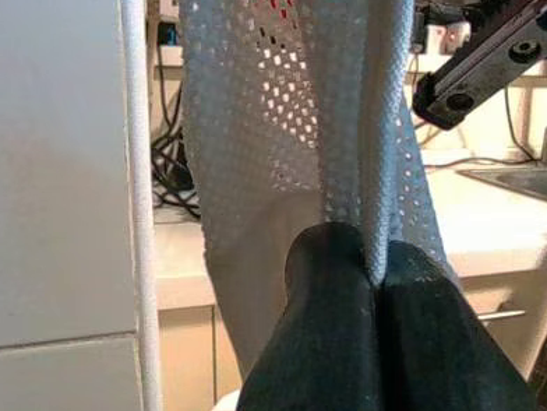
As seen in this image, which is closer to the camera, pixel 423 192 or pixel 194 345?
pixel 423 192

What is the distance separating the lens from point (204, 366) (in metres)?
0.61

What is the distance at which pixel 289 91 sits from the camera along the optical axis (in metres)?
0.12

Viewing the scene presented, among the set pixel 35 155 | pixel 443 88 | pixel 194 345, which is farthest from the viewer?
pixel 194 345

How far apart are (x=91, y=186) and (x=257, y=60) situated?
0.21 metres

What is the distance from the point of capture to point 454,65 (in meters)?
0.13

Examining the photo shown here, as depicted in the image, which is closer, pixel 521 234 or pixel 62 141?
pixel 62 141

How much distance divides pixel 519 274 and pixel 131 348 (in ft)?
1.68

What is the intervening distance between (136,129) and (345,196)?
0.24 metres

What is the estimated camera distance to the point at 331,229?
0.09 meters

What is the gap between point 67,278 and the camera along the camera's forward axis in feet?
1.05

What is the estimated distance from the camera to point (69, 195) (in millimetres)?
308

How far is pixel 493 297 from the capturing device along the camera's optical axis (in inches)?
26.42

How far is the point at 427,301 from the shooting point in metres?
0.07

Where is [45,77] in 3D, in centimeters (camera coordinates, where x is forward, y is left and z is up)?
(29.1, 11.3, 6.4)

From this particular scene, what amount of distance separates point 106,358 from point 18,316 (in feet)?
0.18

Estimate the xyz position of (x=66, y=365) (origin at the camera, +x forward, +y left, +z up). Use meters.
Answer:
(0.332, 0.117, -0.091)

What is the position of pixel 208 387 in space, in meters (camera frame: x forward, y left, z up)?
(0.618, 0.069, -0.196)

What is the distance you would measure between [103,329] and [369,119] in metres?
0.29

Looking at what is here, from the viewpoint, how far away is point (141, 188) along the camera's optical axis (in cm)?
32.1

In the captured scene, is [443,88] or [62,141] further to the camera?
[62,141]

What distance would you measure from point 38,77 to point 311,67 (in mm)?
239

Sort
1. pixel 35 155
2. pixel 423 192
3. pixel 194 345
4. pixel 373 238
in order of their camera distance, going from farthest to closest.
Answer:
pixel 194 345
pixel 35 155
pixel 423 192
pixel 373 238
